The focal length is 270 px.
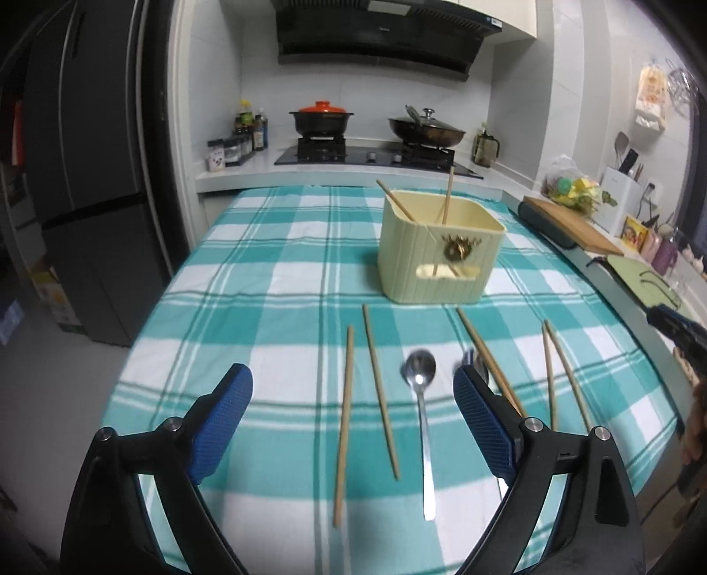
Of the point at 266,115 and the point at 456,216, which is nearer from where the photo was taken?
the point at 456,216

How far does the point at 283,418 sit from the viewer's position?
0.238m

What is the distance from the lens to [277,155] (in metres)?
0.969

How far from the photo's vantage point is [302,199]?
0.695 meters

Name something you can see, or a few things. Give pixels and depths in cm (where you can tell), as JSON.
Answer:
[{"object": "cream utensil holder", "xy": [442, 257], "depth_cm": 33.3}, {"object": "metal spoon", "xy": [420, 398], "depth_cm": 26.4}, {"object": "dark fridge", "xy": [97, 177]}]

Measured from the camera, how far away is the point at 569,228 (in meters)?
0.515

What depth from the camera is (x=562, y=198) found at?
2.489 ft

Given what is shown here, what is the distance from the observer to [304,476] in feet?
0.636

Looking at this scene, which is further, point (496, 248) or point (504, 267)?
point (504, 267)

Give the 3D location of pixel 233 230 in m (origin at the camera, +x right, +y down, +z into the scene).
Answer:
(-0.253, -0.135, 0.543)

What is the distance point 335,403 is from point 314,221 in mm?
427

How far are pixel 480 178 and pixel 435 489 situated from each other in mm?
995

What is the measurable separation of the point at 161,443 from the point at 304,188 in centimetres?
78.2

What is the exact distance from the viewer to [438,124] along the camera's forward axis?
2.778 feet

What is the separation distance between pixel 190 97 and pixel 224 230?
19.45 inches

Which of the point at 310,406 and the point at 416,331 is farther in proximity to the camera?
the point at 416,331

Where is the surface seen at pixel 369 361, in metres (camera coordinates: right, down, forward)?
(0.020, 0.077, 0.302)

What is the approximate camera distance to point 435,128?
83.0 centimetres
